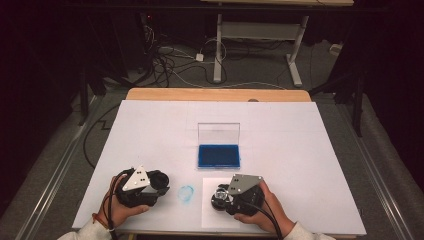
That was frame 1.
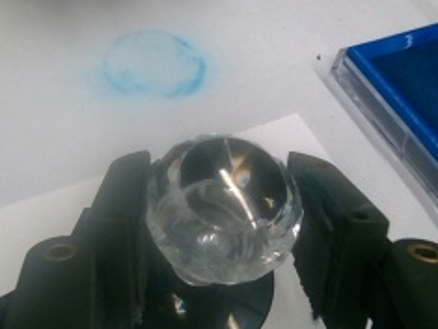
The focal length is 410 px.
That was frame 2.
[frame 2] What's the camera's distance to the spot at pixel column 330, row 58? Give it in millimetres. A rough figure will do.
213 mm.
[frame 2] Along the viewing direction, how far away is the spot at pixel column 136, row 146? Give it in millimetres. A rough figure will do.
168 mm.
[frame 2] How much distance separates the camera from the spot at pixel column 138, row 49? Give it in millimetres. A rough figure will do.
198 mm.
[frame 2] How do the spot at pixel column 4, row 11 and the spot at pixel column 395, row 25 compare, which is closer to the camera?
The spot at pixel column 4, row 11.
